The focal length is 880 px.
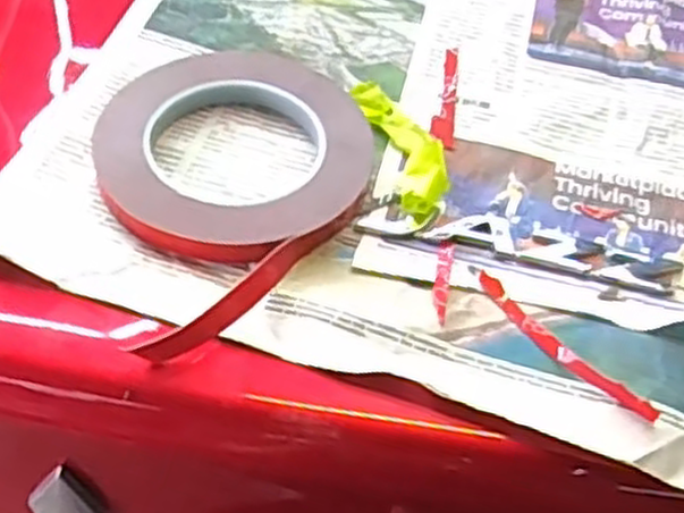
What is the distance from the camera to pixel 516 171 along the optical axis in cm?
42.2

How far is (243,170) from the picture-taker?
0.407 metres

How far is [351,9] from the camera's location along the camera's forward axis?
48.7cm

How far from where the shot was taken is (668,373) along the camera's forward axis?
1.141 feet

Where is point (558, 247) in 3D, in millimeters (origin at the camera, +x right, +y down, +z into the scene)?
(96, -4, 390)

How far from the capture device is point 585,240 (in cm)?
39.9

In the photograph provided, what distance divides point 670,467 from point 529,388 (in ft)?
0.189

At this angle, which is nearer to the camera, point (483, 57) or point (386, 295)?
point (386, 295)

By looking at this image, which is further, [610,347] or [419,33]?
[419,33]

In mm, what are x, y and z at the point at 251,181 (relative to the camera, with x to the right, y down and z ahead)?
(-42, -35, 403)

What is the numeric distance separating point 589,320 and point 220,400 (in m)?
0.154

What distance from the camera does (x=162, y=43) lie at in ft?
1.500

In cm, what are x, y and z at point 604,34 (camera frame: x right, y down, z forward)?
(14.5, -12.3, 48.5)

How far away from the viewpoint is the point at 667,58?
48.0 cm

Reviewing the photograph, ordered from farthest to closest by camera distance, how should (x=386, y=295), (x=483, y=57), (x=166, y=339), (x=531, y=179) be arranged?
(x=483, y=57), (x=531, y=179), (x=386, y=295), (x=166, y=339)

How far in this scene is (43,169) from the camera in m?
0.391

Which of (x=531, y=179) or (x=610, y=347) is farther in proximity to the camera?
(x=531, y=179)

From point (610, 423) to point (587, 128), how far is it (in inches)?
6.75

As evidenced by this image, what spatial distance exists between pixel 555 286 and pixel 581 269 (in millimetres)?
19

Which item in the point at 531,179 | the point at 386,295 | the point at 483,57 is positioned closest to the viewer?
the point at 386,295

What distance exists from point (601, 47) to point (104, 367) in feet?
1.038

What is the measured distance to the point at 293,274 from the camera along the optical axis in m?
0.365

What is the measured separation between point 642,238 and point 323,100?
0.162m
